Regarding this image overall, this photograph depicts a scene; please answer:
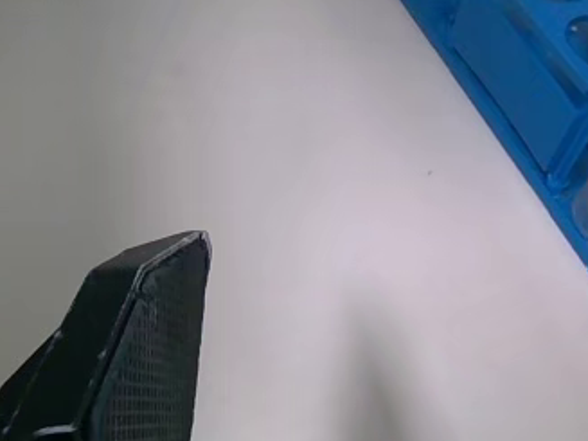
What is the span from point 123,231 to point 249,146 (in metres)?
0.049

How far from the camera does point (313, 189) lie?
21.9 centimetres

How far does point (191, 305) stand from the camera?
0.097 meters

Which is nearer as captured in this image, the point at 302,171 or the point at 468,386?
the point at 468,386

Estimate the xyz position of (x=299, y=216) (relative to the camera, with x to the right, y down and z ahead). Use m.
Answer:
(0.002, -0.001, 0.212)

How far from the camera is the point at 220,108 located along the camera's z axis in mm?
234

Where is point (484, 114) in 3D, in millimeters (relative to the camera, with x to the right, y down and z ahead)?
(66, -36, 242)

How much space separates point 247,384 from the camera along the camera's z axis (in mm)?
179

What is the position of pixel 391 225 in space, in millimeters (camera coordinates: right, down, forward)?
(30, 2, 214)

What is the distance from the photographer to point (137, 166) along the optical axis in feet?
0.704

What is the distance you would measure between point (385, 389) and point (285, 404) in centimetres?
2.6

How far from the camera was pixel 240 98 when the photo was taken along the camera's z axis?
0.781ft

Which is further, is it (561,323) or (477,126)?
(477,126)

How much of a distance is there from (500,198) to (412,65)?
0.064 meters

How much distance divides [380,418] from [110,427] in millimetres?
121

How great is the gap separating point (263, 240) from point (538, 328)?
0.270 ft

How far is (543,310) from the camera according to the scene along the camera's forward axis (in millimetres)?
203

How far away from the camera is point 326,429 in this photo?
0.570ft

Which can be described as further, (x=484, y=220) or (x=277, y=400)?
(x=484, y=220)

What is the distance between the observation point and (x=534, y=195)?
0.230 meters
